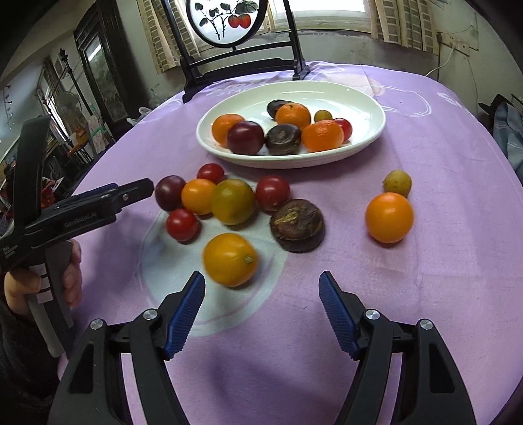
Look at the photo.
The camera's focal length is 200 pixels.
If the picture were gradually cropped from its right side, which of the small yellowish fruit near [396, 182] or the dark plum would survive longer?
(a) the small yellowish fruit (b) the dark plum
b
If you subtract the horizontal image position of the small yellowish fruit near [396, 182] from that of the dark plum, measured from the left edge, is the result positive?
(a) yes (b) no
b
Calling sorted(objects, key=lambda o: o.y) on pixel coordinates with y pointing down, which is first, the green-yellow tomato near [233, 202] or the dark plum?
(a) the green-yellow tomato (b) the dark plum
b
